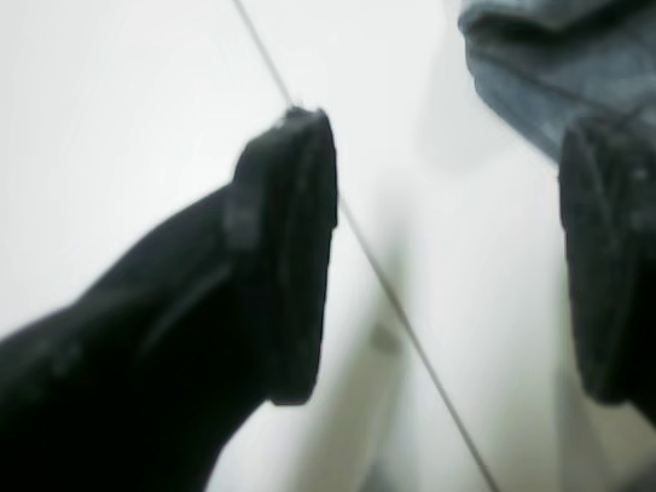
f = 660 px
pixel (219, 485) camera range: 20.0 centimetres.
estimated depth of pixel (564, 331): 19.6 centimetres.
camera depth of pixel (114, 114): 21.5 centimetres.
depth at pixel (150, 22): 21.8 centimetres.
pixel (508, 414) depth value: 19.4 centimetres.
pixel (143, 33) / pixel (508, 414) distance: 16.4 centimetres.
